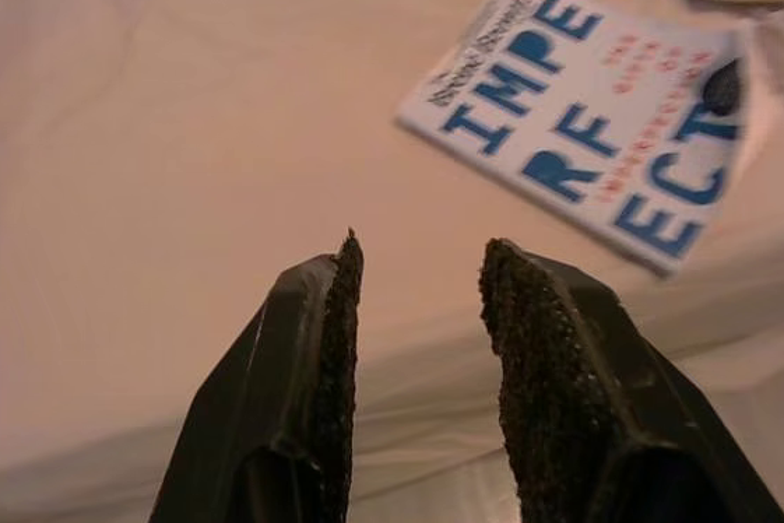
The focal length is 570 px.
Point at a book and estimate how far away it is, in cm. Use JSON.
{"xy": [587, 115], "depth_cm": 36.5}
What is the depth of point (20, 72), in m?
0.477
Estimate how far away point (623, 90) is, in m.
0.365
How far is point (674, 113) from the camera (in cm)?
34.8
